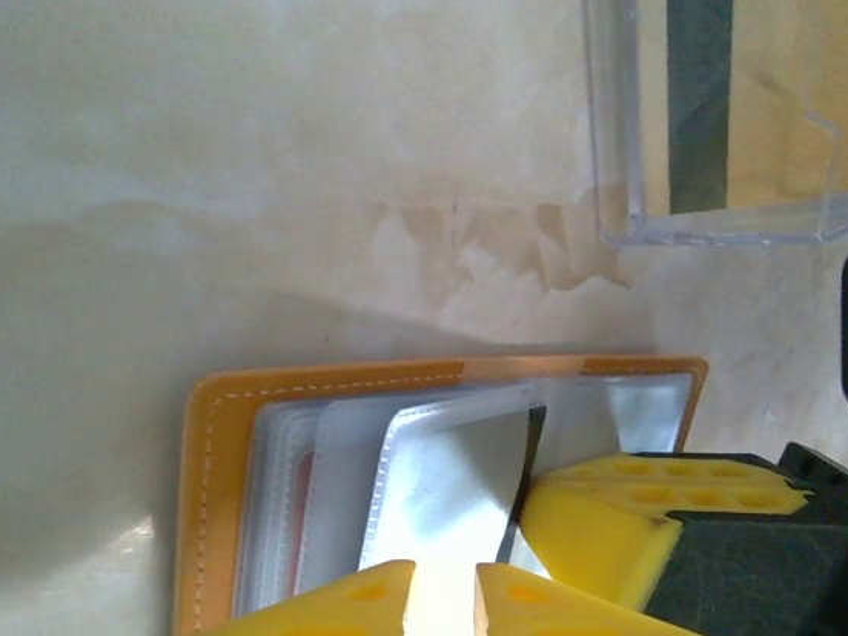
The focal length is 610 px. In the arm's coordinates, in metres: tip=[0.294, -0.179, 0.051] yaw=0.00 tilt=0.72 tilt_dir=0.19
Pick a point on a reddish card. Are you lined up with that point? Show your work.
Reddish card: at (304, 496)
Spot straight below the gripper: (344, 512)
Error right in the image ≈ -0.007 m
Error up in the image ≈ 0.006 m
Image right, in the arm's axes = (cos(yaw), sin(yaw)) = (cos(0.00), sin(0.00)) = (1.000, 0.000)
Image up, in the arm's axes = (-sin(yaw), cos(yaw)) = (0.000, 1.000)
Move = error right × image right + error up × image up = -0.007 × (1.000, 0.000) + 0.006 × (0.000, 1.000) = (-0.007, 0.006) m
Goal = tip + move = (0.294, -0.179) + (-0.007, 0.006) = (0.287, -0.173) m
Distance to move = √((-0.007)² + 0.006²) = 0.009 m
Lined up (within 0.02 m)? 0.009 < 0.02, so yes
